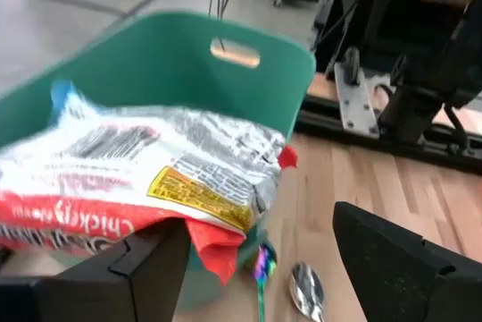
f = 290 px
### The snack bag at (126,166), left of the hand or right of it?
left

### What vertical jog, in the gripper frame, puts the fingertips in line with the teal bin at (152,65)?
up 48 mm

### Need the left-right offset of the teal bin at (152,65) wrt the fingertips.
left 105 mm

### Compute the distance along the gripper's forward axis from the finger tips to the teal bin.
241 mm

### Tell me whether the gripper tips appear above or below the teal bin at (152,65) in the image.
below

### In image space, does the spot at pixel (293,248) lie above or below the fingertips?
below

